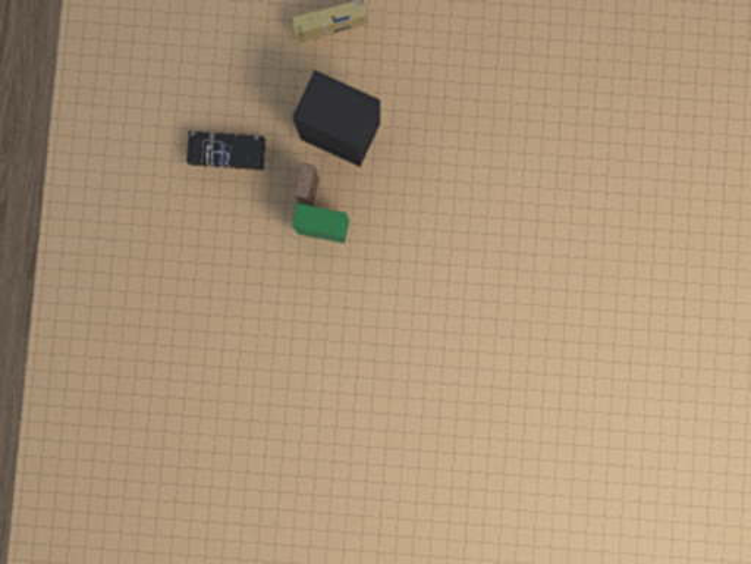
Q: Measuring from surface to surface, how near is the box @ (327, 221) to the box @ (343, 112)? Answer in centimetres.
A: 5.9
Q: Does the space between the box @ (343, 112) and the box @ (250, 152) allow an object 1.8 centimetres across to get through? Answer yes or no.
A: yes
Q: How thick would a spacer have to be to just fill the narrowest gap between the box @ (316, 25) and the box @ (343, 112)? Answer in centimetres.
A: 6.2
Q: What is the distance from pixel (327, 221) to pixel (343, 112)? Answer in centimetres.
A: 10.4
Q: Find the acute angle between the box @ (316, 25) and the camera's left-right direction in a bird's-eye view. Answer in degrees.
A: 15
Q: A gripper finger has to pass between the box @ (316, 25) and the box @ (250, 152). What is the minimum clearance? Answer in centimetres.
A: 10.8
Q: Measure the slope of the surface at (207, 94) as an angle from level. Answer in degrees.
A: 0
